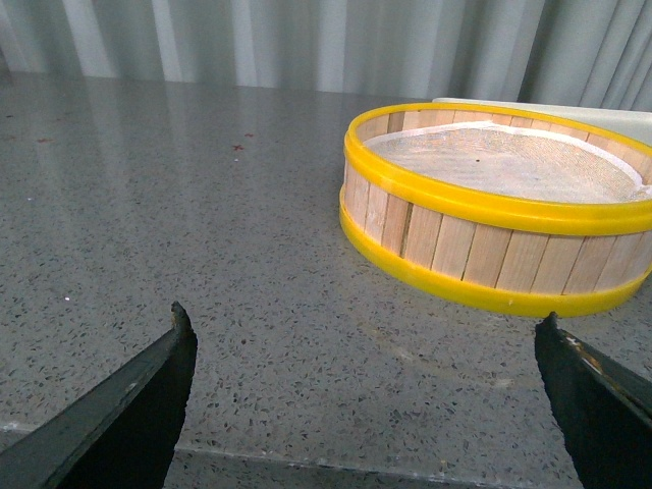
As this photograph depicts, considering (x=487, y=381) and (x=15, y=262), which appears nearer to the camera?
(x=487, y=381)

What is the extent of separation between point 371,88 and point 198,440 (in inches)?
28.28

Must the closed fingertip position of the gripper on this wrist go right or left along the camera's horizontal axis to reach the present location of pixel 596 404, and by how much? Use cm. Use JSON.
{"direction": "right", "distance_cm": 4.5}

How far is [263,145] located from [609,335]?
0.37m

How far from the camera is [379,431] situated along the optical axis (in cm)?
16.1

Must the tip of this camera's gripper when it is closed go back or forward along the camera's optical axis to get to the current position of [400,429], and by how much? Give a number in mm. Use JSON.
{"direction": "forward", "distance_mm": 60}

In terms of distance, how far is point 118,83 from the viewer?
0.75 meters

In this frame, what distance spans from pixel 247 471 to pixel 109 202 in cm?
25.5

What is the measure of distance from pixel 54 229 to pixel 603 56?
32.17 inches

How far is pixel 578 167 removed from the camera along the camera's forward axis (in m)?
0.34

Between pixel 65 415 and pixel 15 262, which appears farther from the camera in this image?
pixel 15 262

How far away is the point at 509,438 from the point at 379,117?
26.2 centimetres

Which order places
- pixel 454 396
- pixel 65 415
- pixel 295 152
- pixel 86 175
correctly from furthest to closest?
pixel 295 152 → pixel 86 175 → pixel 454 396 → pixel 65 415

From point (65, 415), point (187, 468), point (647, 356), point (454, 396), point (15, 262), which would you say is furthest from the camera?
point (15, 262)

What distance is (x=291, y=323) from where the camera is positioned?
0.694ft

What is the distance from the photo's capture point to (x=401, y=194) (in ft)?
0.73

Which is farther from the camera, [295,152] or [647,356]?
[295,152]

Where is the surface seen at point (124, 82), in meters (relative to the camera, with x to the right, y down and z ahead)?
(-0.378, -0.317, 0.759)

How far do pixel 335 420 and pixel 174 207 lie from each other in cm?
22.3

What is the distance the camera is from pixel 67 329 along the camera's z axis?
20.0 centimetres

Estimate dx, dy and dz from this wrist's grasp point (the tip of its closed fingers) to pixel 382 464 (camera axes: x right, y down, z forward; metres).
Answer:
(0.012, 0.058, 0.048)

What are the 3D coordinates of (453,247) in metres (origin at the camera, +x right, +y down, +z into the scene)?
(0.069, -0.002, 0.219)

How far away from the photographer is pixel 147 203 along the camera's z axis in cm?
32.4

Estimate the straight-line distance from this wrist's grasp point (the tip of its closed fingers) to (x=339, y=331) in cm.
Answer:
10.9

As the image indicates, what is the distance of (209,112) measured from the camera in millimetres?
587

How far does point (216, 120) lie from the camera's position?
0.55m

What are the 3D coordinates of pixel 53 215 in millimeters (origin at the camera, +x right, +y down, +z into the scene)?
(-202, -26, 299)
